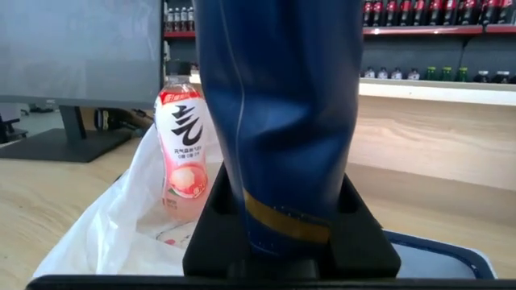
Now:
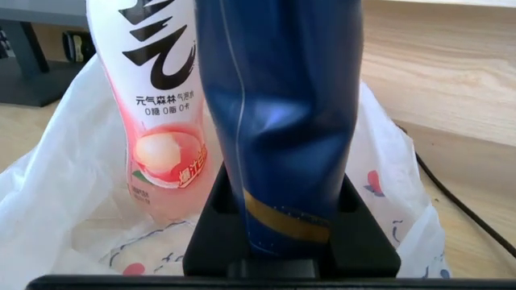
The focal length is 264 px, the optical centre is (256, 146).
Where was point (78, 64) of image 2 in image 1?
[105, 131]
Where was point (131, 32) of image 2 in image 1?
[175, 121]
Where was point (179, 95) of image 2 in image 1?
[195, 148]
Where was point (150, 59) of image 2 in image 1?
[183, 132]
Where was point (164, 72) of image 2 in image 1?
[189, 137]
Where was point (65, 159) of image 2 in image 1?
[136, 181]
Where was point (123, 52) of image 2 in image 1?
[171, 130]
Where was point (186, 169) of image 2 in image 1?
[197, 187]
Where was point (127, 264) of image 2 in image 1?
[165, 241]
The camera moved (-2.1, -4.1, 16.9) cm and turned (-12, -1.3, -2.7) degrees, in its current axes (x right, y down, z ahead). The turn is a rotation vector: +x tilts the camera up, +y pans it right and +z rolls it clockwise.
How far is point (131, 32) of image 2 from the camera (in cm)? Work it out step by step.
Same point in image 1: (175, 121)
Lens distortion: small
With the camera's turn undone = (175, 121) rotated by (12, 1.3, 2.7) degrees = (181, 60)
Disparity in x = 181 − 131 = 50 px
Pixels from centre = 181 − 256 = -75 px
Depth = (focal length × move right − pixels from centre × move ahead) ÷ disparity = (264 × (-2.1) − (-75) × 16.9) ÷ 50 = (-554.4 − (-1267.5)) ÷ 50 = 713.1 ÷ 50 = 14.3 cm
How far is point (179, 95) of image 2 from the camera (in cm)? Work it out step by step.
Same point in image 1: (195, 148)
Lens distortion: small
With the camera's turn undone = (195, 148) rotated by (12, 1.3, 2.7) degrees = (201, 89)
Disparity in x = 201 − 179 = 22 px
Pixels from centre = 201 − 256 = -55 px
Depth = (focal length × move right − pixels from centre × move ahead) ÷ disparity = (264 × (-2.1) − (-55) × 16.9) ÷ 22 = (-554.4 − (-929.5)) ÷ 22 = 375.1 ÷ 22 = 17.1 cm
